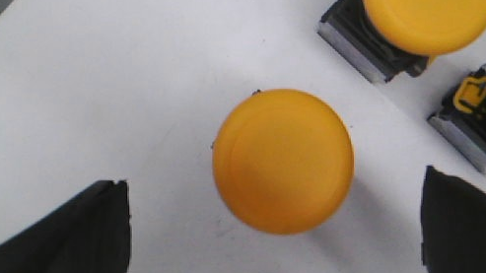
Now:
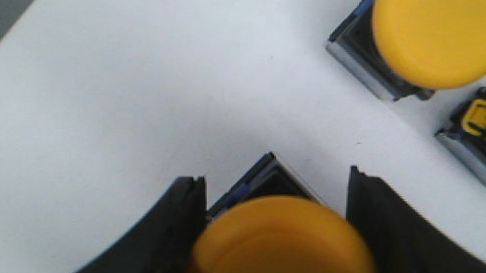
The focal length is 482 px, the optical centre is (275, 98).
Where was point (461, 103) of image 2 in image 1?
[452, 88]
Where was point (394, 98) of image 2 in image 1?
[386, 77]
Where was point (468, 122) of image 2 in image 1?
[460, 100]
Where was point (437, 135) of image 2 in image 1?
[429, 119]
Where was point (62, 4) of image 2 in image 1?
out of view
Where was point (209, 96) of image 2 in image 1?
[202, 80]
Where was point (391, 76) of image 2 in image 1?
[382, 50]
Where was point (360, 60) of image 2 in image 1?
[351, 39]
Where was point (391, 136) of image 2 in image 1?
[383, 120]
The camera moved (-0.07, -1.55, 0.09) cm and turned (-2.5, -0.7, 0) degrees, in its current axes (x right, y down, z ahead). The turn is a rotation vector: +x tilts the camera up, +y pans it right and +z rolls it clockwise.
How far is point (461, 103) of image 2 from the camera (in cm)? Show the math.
Same point in image 1: (452, 88)
Lens distortion: small
Without the rotation = (452, 88) rotated by (2.5, 0.7, 0) degrees = (459, 67)
Parallax in y = 67 - 103 = -36 px
Pixels from centre = 67 - 98 = -31 px
Depth = (focal length × move down - pixels from centre × move ahead) / parallax = (482 × (-1.55) - (-31) × 0.09) / (-36) = (-747.1 - (-2.79)) / (-36) = -744.31 / (-36) = 20.7 cm
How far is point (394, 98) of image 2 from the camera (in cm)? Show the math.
Same point in image 1: (386, 77)
Lens distortion: small
Without the rotation = (386, 77) rotated by (2.5, 0.7, 0) degrees = (393, 56)
Parallax in y = 56 - 98 = -42 px
Pixels from centre = 56 - 98 = -42 px
Depth = (focal length × move down - pixels from centre × move ahead) / parallax = (482 × (-1.55) - (-42) × 0.09) / (-42) = (-747.1 - (-3.78)) / (-42) = -743.32 / (-42) = 17.7 cm
